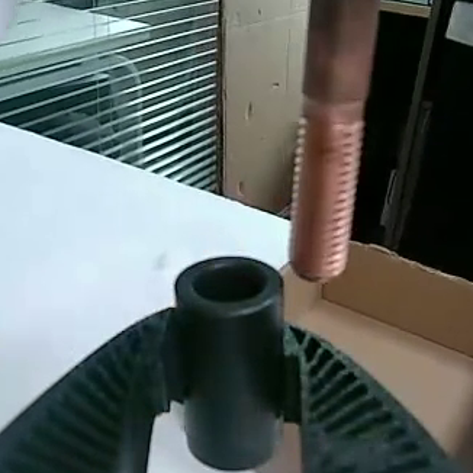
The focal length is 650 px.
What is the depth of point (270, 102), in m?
1.264
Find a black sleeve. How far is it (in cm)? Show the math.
Location: (231, 379)
Endpoints: (219, 257), (230, 470)
Size in pixels = √((230 - 219)² + (470 - 257)²) = 213 px
Physical size ≈ 4.4 cm
Distance from the camera = focal length × physical size / size in pixels = 650 × 4.4 / 213 = 13.4 cm
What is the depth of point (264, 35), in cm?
116.4
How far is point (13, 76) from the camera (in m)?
0.875
